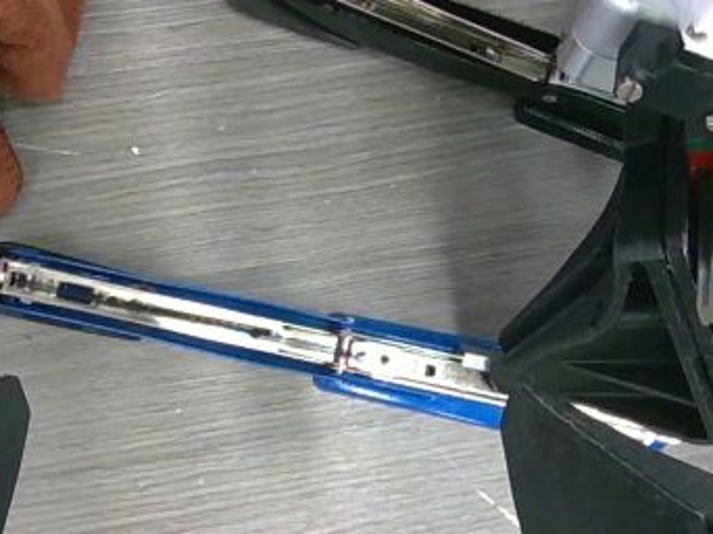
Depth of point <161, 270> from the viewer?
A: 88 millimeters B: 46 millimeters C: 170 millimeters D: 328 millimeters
D
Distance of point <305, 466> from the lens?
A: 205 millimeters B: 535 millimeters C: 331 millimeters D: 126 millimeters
C
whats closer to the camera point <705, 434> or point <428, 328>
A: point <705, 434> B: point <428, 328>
A
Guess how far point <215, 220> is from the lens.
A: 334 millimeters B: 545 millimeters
A
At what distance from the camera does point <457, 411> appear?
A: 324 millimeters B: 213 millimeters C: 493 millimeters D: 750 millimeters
A
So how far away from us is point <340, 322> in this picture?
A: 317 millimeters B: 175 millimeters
A
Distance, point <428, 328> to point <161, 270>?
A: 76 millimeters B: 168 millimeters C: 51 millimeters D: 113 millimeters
D
